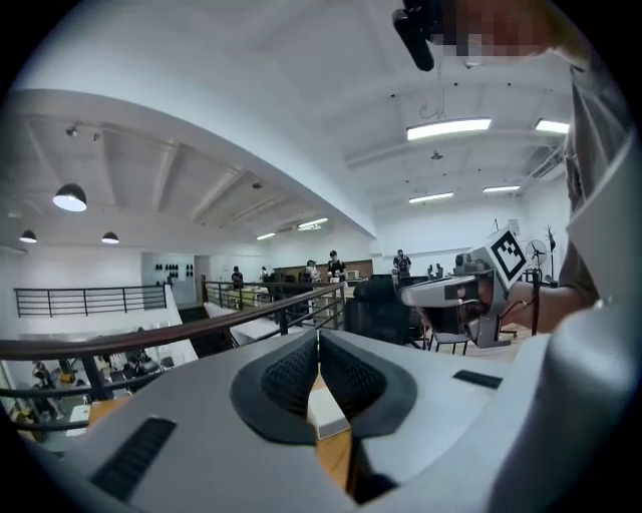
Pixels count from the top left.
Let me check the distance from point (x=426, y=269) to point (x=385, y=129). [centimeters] around 417.5 cm
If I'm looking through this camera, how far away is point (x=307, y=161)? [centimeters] around 163.7 cm
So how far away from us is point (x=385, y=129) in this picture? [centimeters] around 210.2 cm
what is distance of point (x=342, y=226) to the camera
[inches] around 222.7 in
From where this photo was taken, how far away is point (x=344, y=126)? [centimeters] around 210.6 cm
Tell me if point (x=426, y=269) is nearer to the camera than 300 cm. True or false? false
